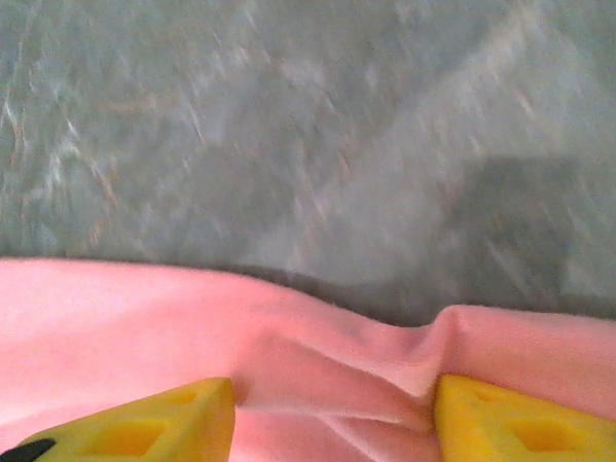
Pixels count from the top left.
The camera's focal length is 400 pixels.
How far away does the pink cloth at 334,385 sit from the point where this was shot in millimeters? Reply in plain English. The z-distance from the camera to the pink cloth at 334,385 is 94 millimetres.
